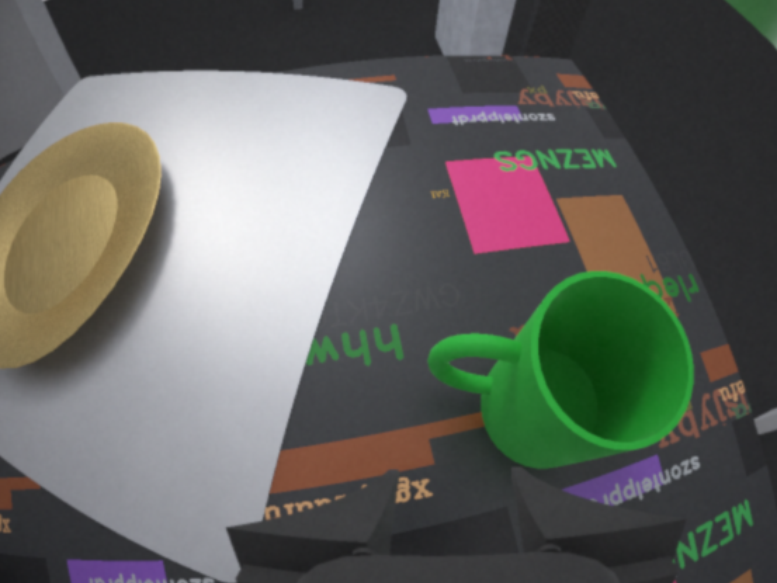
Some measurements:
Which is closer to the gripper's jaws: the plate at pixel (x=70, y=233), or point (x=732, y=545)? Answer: point (x=732, y=545)
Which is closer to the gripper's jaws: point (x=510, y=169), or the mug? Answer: the mug
